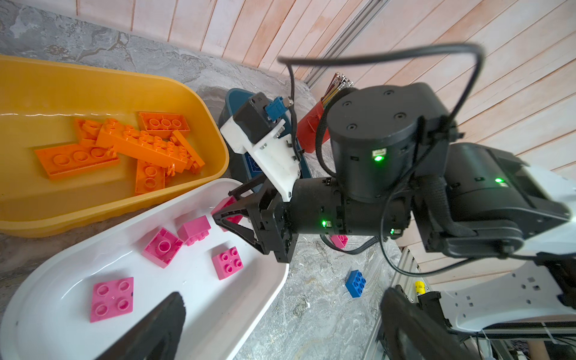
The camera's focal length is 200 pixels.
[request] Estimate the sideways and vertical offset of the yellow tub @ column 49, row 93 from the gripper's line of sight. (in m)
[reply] 0.259 meters left and 0.073 meters up
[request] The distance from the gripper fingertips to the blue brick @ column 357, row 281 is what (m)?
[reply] 0.422 meters
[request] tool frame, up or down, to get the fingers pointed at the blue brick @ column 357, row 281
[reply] down
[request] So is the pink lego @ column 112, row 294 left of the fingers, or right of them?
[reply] left
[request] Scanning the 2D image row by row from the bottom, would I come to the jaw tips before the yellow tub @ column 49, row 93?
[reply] yes
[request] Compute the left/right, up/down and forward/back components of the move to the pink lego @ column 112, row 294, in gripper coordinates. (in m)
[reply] 0.165 meters left, 0.091 meters down and 0.073 meters forward
